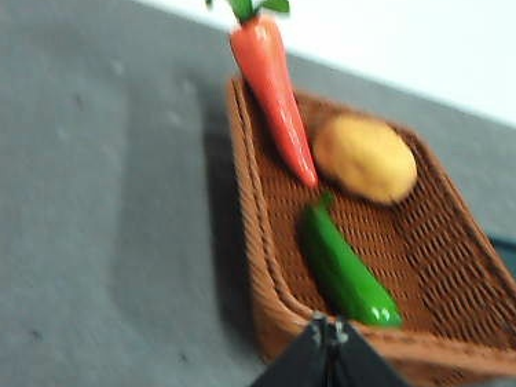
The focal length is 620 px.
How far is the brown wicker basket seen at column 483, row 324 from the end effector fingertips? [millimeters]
Roughly 304 millimeters.
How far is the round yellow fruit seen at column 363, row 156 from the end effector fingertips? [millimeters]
Roughly 377 millimeters.
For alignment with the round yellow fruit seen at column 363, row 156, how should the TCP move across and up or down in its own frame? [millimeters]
28 millimeters right / 62 millimeters down.
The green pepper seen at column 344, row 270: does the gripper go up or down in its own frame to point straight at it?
Down.
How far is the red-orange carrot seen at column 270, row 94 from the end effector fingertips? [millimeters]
Roughly 381 millimeters.
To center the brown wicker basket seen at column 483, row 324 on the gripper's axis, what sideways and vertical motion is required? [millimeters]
102 millimeters right / 144 millimeters down.
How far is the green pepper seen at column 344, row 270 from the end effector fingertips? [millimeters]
Roughly 260 millimeters.
